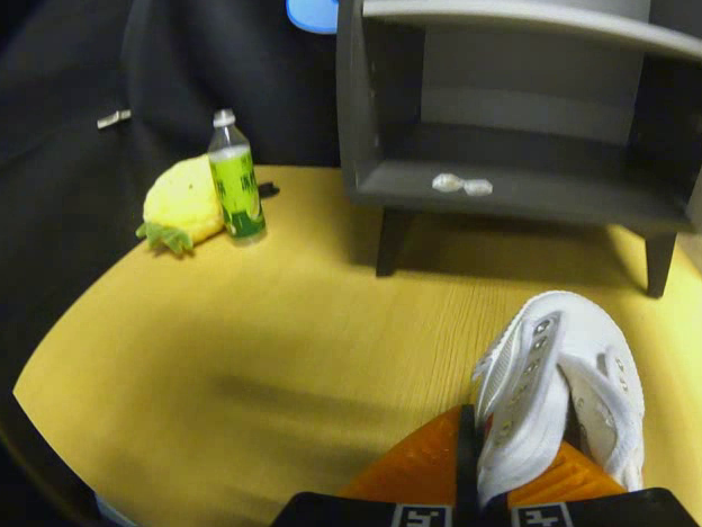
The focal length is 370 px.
<question>How far away does the green bottle near (235, 176) sit from the point where this was shot?</question>
<answer>0.455 metres</answer>
<question>How long would a straight line from the yellow table near (230, 365) to the yellow plush toy near (183, 205) be?</question>
<answer>0.286 metres</answer>
<question>Given the yellow plush toy near (183, 205) and the yellow table near (230, 365), return the one farther from the camera.</question>
<answer>The yellow plush toy</answer>
<question>The shoe cabinet near (532, 61) nearer to the lens than the spot at pixel (322, 336)? Yes or no?</question>
<answer>No</answer>
<question>The spot at pixel (305, 253) is how far from the camera?</question>
<answer>0.478 metres</answer>
